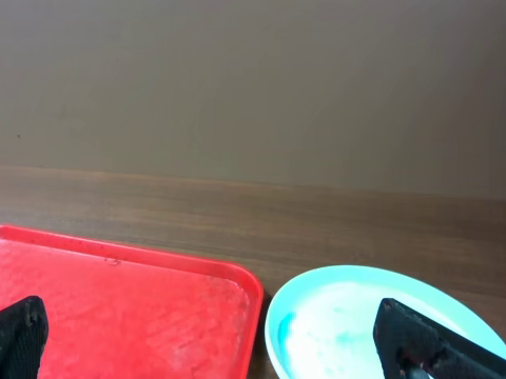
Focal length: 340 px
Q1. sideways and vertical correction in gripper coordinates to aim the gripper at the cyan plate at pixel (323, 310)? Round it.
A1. To center the cyan plate at pixel (323, 310) on the tool axis, the gripper moves 11 cm to the right and 17 cm down.

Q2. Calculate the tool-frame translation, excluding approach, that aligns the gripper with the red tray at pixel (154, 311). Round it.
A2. The in-plane displacement from the gripper axis to the red tray at pixel (154, 311) amounts to 6 cm to the left and 18 cm down.

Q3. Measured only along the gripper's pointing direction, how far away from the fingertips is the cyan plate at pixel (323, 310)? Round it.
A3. 18 cm along the approach axis.

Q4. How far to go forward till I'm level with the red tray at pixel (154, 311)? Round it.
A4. Estimated 19 cm.

